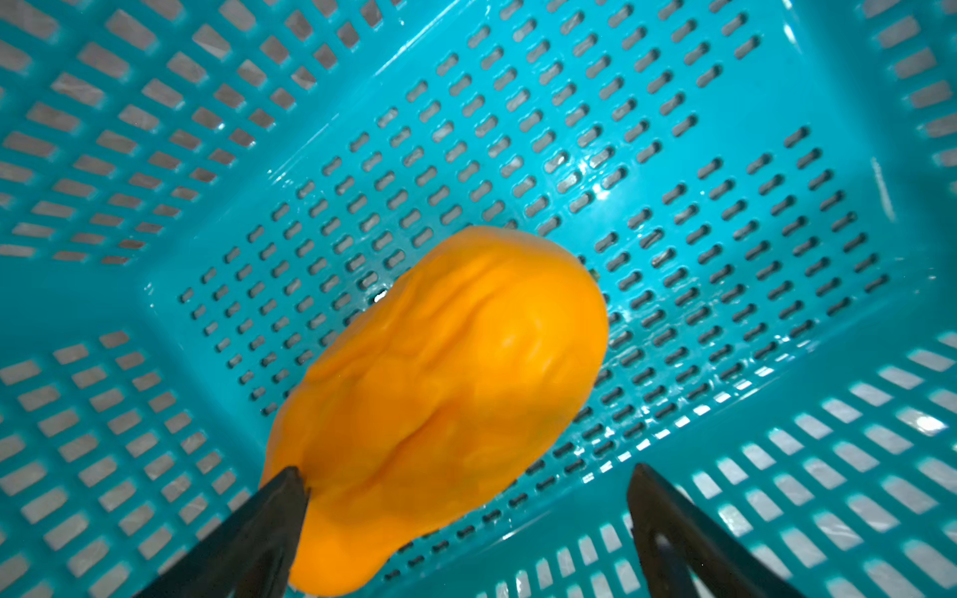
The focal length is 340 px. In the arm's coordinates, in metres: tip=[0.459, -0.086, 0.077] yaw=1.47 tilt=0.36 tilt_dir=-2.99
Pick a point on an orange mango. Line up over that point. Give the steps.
Orange mango: at (440, 403)
Going straight down, the gripper lands at: (468, 482)
Offset right in the image ≈ -0.006 m
Offset up in the image ≈ 0.024 m
Image right, in the arm's axes = (cos(yaw), sin(yaw)) = (cos(1.47), sin(1.47)) = (0.101, 0.995)
Image up, in the arm's axes = (-sin(yaw), cos(yaw)) = (-0.995, 0.101)
Move = offset right × image right + offset up × image up = -0.006 × (0.101, 0.995) + 0.024 × (-0.995, 0.101) = (-0.024, -0.004) m
Target = tip + move = (0.459, -0.086) + (-0.024, -0.004) = (0.435, -0.090) m
Length of the move = √((-0.024)² + (-0.004)²) = 0.024 m
Lined up before the move (within 0.02 m)? 0.024 ≥ 0.02, so no
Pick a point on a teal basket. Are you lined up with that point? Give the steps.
Teal basket: at (155, 130)
Going straight down, the gripper lands at: (468, 482)
Offset right in the image ≈ -0.100 m
Offset up in the image ≈ 0.097 m
Image right, in the arm's axes = (cos(yaw), sin(yaw)) = (cos(1.47), sin(1.47)) = (0.101, 0.995)
Image up, in the arm's axes = (-sin(yaw), cos(yaw)) = (-0.995, 0.101)
Move = offset right × image right + offset up × image up = -0.100 × (0.101, 0.995) + 0.097 × (-0.995, 0.101) = (-0.107, -0.090) m
Target = tip + move = (0.459, -0.086) + (-0.107, -0.090) = (0.352, -0.176) m
Length of the move = √((-0.107)² + (-0.090)²) = 0.140 m
Lined up (within 0.02 m)? 0.140 ≥ 0.02, so no
